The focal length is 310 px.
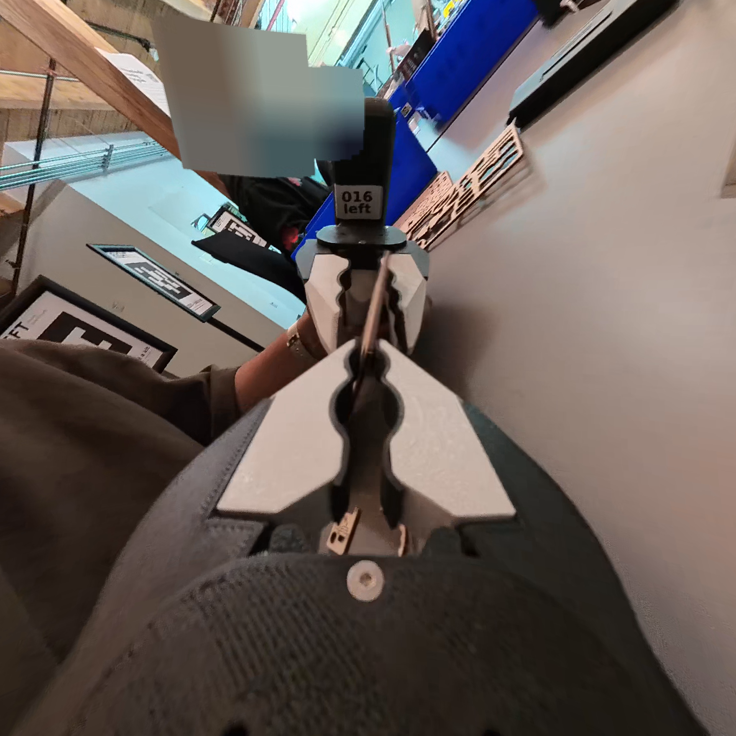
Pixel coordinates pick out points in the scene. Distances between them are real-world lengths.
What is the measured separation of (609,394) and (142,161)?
242.40 inches

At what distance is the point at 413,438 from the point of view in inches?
3.20

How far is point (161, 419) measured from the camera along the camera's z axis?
36.1 cm

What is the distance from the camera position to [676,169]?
0.157 metres

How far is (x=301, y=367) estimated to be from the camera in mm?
372

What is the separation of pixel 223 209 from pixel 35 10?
3.165 ft

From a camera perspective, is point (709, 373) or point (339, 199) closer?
point (709, 373)

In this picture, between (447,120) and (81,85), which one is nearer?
(447,120)

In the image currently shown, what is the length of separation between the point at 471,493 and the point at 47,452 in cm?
37.6

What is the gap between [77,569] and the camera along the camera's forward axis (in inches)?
9.25

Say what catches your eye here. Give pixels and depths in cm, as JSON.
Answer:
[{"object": "table", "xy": [597, 358], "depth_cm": 13.6}]

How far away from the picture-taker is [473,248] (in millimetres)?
275

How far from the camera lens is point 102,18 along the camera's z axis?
10.393ft

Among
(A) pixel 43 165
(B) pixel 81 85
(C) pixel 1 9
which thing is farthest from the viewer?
(B) pixel 81 85

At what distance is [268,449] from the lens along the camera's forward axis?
78 mm

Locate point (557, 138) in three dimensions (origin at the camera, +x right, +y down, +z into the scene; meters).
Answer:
(0.163, -0.198, 0.266)

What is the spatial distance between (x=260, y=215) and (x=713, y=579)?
4.032 ft

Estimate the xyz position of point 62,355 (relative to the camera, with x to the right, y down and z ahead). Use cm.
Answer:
(-34.5, -1.4, 34.9)
